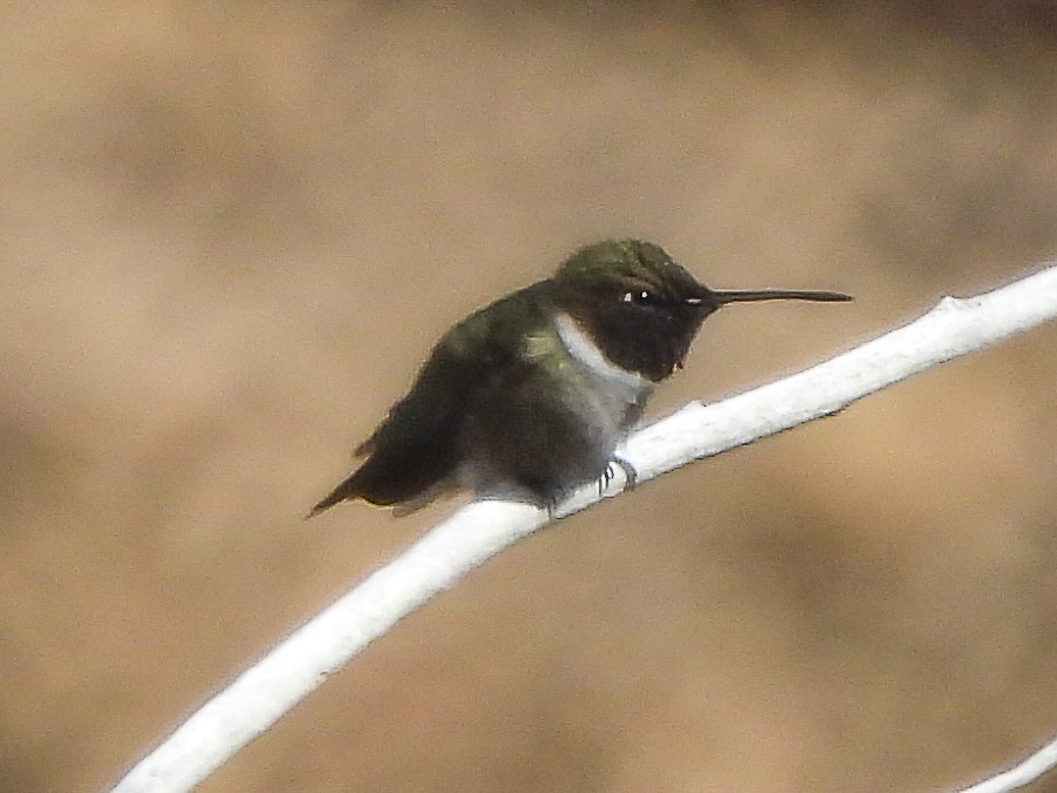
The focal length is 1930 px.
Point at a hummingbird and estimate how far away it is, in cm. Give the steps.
Pixel: (544, 381)
Edges: (314, 512), (835, 291)
Span in the image = sqrt((835 - 314)^2 + (512 - 291)^2) = 566 px
Actual span ≈ 7.3 cm
Depth = focal length * actual span / span in the image = 1930 * 7.3 / 566 = 24.9 cm
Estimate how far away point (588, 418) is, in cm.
24.8
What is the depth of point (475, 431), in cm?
25.0
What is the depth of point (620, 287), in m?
0.246
